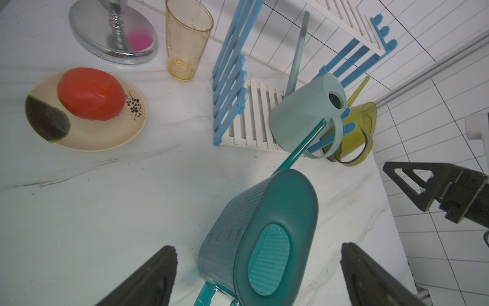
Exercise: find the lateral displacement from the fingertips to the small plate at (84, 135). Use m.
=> From here, 0.274 m to the left.
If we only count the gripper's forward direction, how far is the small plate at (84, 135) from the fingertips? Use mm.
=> Looks like 200 mm.
